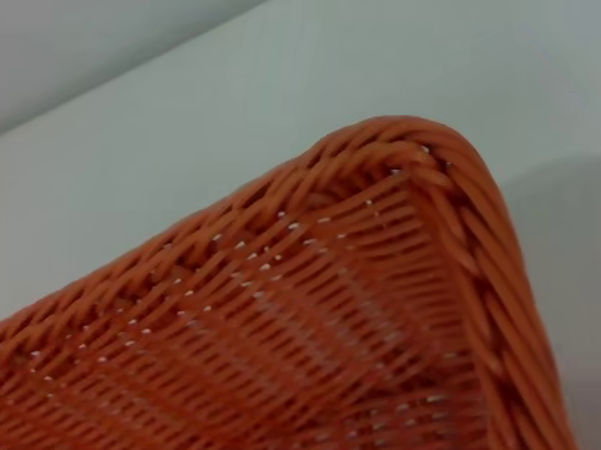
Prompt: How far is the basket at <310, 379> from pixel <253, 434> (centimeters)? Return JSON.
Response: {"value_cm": 3.5}

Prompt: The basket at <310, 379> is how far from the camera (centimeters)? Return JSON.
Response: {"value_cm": 30.2}

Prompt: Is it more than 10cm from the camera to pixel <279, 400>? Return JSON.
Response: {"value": true}

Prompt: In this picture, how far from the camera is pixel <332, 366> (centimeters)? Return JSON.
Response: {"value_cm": 29.7}

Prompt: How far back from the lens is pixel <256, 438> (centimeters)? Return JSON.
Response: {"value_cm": 32.1}

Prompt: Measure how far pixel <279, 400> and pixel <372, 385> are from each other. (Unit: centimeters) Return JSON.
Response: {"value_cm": 3.3}

